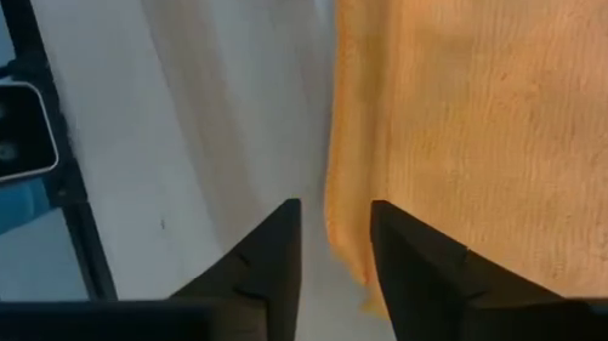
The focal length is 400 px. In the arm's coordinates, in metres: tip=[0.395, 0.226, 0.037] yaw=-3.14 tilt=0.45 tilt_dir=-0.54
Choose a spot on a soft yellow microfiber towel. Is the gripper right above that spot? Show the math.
Soft yellow microfiber towel: at (517, 115)
Spot straight below the gripper: (376, 188)
Offset right in the picture ≈ 0.044 m
Offset up in the picture ≈ 0.027 m
Picture right, in the arm's axes = (cos(yaw), sin(yaw)) = (cos(-3.14), sin(-3.14)) = (-1.000, -0.002)
Picture up, in the arm's axes = (-sin(yaw), cos(yaw)) = (0.002, -1.000)
Move = offset right * picture right + offset up * picture up = 0.044 * (-1.000, -0.002) + 0.027 * (0.002, -1.000) = (-0.044, -0.027) m
Target = tip + move = (0.395, 0.226) + (-0.044, -0.027) = (0.351, 0.199) m
Length of the move = sqrt((-0.044)^2 + (-0.027)^2) = 0.052 m
Lined up (within 0.02 m)? 0.052 >= 0.02, so no
